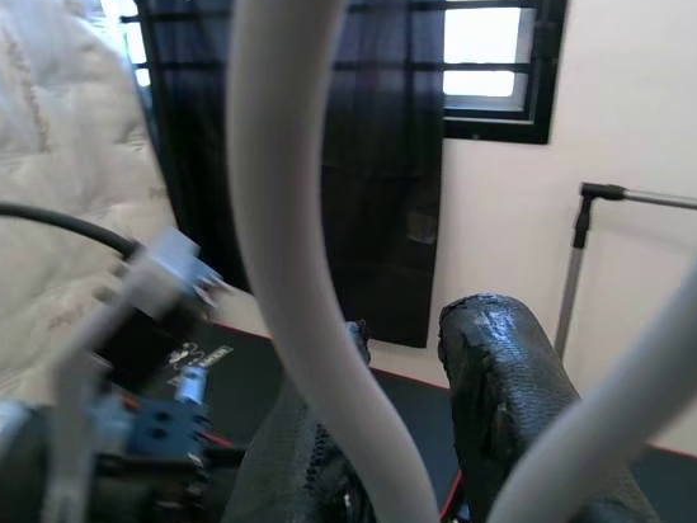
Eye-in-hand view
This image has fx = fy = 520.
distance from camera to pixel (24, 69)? 34.9 inches
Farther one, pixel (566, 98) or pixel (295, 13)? pixel (566, 98)
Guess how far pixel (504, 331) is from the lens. 3.1 inches
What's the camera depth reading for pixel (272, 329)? 2.4 inches
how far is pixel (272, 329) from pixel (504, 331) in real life 1.5 inches
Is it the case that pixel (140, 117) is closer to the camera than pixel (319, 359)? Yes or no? no
